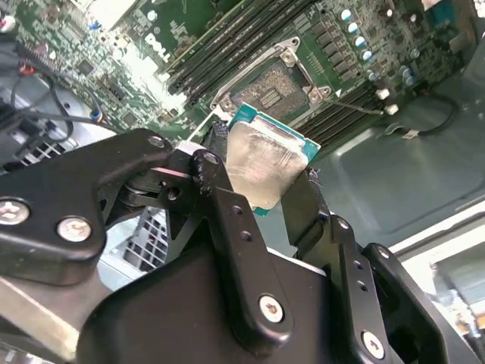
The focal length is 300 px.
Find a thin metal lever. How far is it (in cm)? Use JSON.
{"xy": [355, 108], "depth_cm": 29.9}
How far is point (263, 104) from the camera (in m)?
0.292
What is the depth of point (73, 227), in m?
0.061
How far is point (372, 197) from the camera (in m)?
0.255
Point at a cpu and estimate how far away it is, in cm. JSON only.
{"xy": [261, 164], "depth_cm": 14.7}
